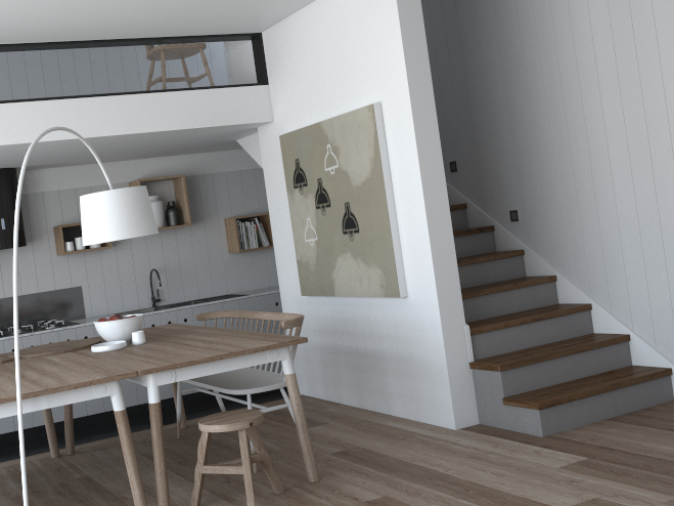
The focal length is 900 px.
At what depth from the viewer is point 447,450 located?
511 centimetres

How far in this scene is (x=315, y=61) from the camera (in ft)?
20.7

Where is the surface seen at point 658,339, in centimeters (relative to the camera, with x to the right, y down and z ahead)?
(191, 51, 574)

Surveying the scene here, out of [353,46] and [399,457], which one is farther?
[353,46]

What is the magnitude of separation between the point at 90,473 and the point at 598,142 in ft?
12.3

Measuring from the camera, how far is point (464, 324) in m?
5.59

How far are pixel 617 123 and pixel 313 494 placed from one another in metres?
2.94

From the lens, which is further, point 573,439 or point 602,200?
point 602,200

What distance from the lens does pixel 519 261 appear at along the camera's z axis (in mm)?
6568

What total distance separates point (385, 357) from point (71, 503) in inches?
88.9

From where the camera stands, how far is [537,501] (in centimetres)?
412

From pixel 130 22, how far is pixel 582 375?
12.0ft

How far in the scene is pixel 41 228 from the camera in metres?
7.87

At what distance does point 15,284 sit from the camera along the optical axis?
156 inches

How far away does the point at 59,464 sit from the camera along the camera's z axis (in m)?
5.76

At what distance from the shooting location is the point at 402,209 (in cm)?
568

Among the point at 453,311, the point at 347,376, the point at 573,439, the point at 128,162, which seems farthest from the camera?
the point at 128,162

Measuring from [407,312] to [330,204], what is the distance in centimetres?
100

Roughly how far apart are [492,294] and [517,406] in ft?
3.25

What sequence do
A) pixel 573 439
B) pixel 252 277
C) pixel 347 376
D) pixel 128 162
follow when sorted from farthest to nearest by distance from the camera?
pixel 252 277 > pixel 128 162 > pixel 347 376 > pixel 573 439

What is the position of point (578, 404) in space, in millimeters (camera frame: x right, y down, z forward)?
(1337, 841, 5301)

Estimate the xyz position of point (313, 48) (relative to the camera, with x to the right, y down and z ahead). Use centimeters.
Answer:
(-17, -143, 632)

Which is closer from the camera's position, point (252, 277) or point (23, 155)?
point (23, 155)
